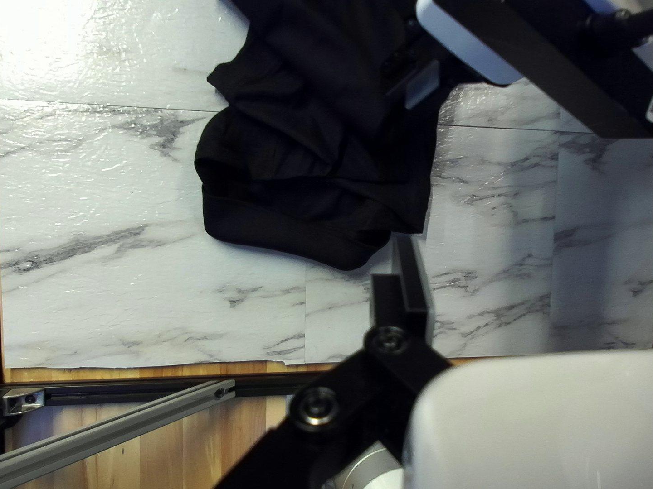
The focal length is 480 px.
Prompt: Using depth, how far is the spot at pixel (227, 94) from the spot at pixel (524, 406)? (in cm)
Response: About 47.3 cm, straight-line.

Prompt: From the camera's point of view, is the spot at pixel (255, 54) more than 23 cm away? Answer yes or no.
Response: yes

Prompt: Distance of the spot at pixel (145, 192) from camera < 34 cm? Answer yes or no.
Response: no

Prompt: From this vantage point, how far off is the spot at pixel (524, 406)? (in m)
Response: It's roughly 0.068 m from the lens.

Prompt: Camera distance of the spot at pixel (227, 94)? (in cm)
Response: Somewhere near 48.9 cm.

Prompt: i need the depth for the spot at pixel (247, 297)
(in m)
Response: Its depth is about 0.529 m.

